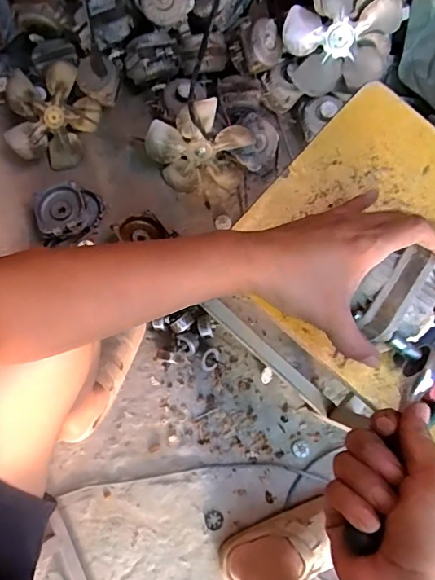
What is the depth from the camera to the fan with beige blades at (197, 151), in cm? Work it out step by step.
Opposite edges: (156, 119), (233, 192)
Physical size across the view: about 19.0 cm
Size in the image = sqrt((233 - 156)^2 + (192 - 119)^2) = 106 px
Focal length: about 460 px
Depth = focal length * physical size / size in the image = 460 * 19.0 / 106 = 82.5 cm
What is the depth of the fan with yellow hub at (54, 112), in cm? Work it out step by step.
Opposite edges: (56, 61), (56, 171)
Physical size across the view: about 19.9 cm
Size in the image = 171 - 61 = 110 px
Depth = focal length * physical size / size in the image = 460 * 19.9 / 110 = 83.2 cm
